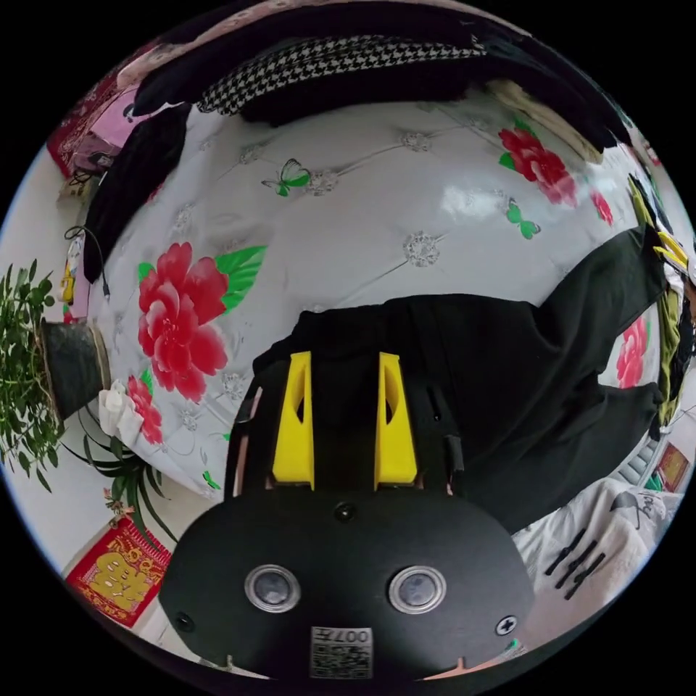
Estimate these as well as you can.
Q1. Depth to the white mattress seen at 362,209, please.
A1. 0.161 metres

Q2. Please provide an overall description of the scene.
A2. A fisheye view looks past a black gripper with two yellow fingers toward a pale surface printed with red flowers and green butterflies. A black garment lies on the surface beneath and beside the gripper, and further fabrics, including a black and white houndstooth one, lie along the far edge. A potted plant and a red decoration with gold markings appear on the left.

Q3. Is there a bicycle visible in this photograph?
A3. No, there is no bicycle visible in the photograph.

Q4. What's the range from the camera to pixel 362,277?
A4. 0.171 metres

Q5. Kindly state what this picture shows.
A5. The picture shows a black gripper with yellow fingers above a black garment on a floral-patterned surface, with other clothing and plants around it.

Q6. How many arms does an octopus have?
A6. An octopus has eight arms.

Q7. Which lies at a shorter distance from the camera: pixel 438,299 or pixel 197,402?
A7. Pixel 438,299

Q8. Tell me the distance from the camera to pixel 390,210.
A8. 0.159 metres

